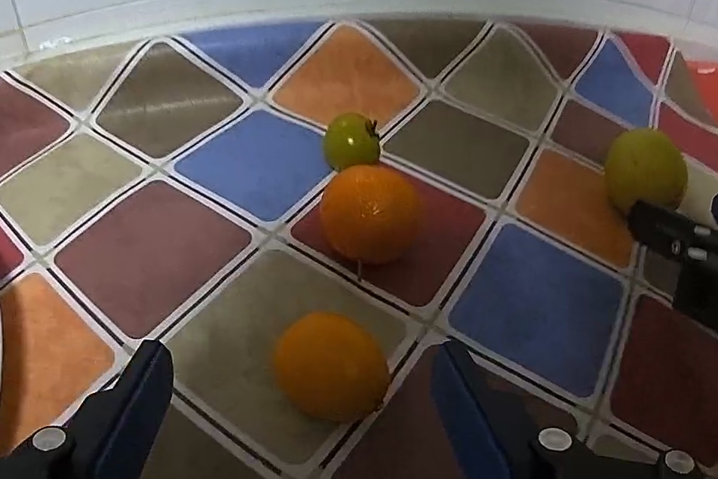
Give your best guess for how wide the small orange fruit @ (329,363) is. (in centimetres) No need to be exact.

Best guess: 3 cm.

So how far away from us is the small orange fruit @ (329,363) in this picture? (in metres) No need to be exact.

Around 0.13 m.

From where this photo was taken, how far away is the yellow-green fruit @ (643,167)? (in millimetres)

It's 177 mm away.

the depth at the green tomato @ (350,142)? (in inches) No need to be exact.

Somewhere near 8 in.

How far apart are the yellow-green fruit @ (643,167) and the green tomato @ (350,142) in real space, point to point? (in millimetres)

About 145 mm apart.

